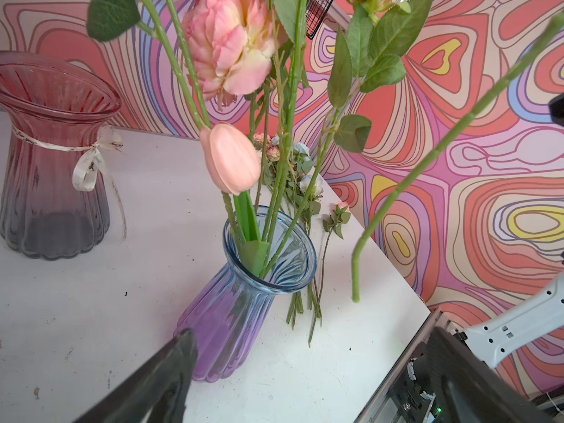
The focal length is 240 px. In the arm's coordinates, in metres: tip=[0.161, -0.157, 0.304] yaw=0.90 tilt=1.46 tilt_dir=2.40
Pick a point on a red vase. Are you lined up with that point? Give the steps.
Red vase: pixel (51, 154)
Where the gripper would land, going straight down: below the image
Error right in the image ≈ -0.224 m
Error up in the image ≈ 0.184 m
Image right, in the arm's axes = (cos(yaw), sin(yaw)) = (cos(0.90), sin(0.90)) = (0.622, 0.783)
Image up, in the arm's axes = (-sin(yaw), cos(yaw)) = (-0.783, 0.622)
Move = error right × image right + error up × image up = -0.224 × (0.622, 0.783) + 0.184 × (-0.783, 0.622) = (-0.283, -0.061) m
Target = tip + move = (0.161, -0.157) + (-0.283, -0.061) = (-0.122, -0.218) m
Length of the move = √((-0.283)² + (-0.061)²) = 0.289 m
Lined up (within 0.02 m)? 0.289 ≥ 0.02, so no
